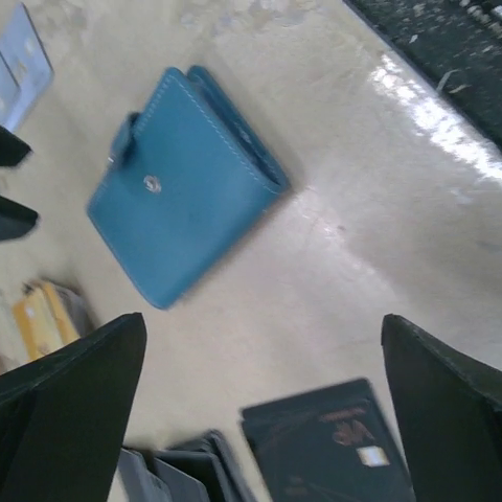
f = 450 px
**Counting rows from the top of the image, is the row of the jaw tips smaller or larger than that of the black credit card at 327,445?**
Smaller.

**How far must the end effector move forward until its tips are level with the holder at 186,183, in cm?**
8.3 centimeters.

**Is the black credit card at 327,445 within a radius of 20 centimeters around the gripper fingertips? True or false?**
True.

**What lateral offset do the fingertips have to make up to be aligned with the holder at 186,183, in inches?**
Left by 1.5 inches.

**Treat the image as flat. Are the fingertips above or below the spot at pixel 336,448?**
Above.

